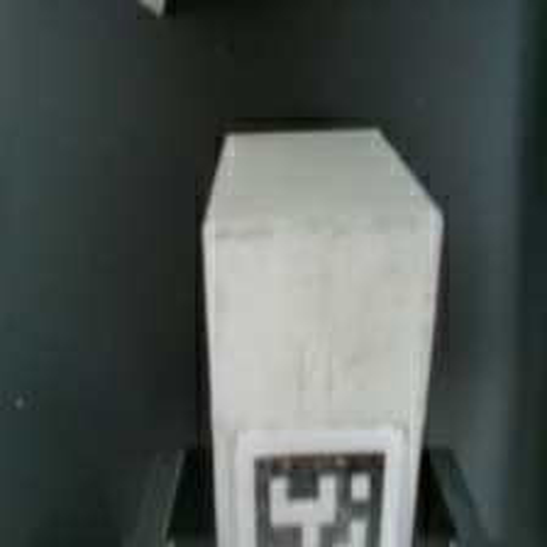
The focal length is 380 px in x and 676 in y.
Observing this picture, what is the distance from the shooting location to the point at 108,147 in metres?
0.08

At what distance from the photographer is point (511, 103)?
0.09 m

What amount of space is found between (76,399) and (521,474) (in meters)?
0.11

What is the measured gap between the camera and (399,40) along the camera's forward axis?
0.278 feet

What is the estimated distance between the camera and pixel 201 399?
0.09 metres

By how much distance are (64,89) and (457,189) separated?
0.288 ft

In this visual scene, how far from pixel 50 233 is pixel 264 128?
4.9 cm

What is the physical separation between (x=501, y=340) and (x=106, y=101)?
0.10m

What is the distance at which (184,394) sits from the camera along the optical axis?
0.303ft

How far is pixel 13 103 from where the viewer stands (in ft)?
0.27

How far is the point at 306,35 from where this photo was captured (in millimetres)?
84

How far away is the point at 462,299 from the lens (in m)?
0.09

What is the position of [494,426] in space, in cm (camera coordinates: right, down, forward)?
(5.6, 2.3, 9.9)

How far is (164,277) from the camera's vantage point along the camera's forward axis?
88 mm

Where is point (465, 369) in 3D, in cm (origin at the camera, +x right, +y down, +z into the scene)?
(4.7, 1.4, 9.6)

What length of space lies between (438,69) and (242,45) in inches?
1.71

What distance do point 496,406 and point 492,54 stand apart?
0.160ft

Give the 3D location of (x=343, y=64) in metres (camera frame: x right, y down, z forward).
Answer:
(0.014, -0.025, 0.085)
